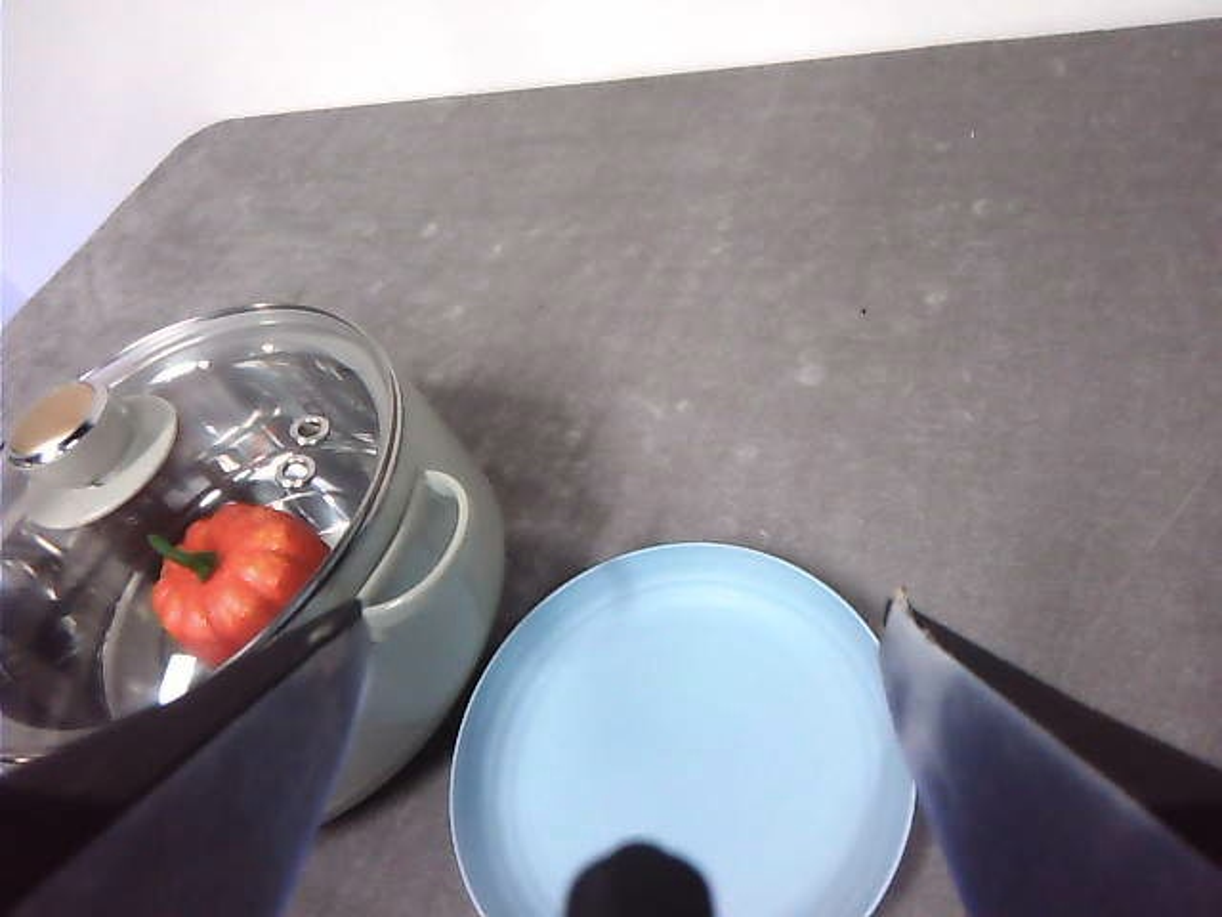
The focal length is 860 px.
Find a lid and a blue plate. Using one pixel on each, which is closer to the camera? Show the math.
Lid: pixel (264, 405), depth ≈ 46.5 cm
Blue plate: pixel (684, 705), depth ≈ 39.4 cm
Compare the depths: 39.4 < 46.5
Closer to the camera: blue plate
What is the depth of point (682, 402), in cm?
51.1
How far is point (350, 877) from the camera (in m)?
0.395
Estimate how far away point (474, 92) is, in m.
0.832
